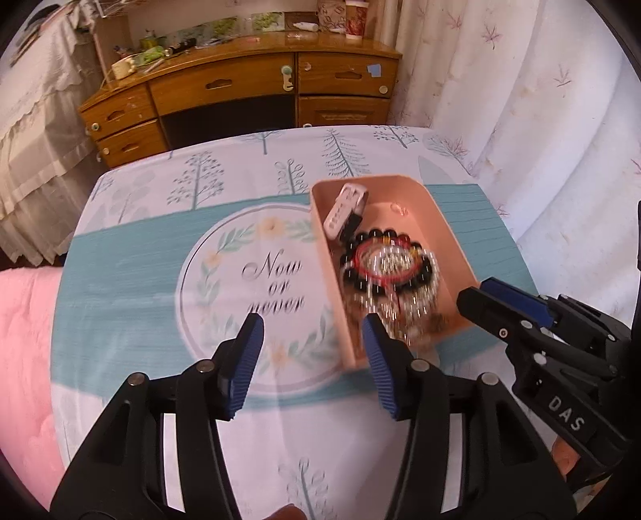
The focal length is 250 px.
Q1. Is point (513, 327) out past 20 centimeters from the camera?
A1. no

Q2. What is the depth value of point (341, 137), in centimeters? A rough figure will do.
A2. Approximately 37 centimeters.

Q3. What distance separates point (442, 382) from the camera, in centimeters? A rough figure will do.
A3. I'd estimate 6 centimeters.

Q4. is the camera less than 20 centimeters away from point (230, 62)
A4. no

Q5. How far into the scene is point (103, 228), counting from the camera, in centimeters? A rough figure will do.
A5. I'd say 26 centimeters.

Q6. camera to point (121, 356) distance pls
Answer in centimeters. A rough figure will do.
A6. I'd say 18 centimeters.

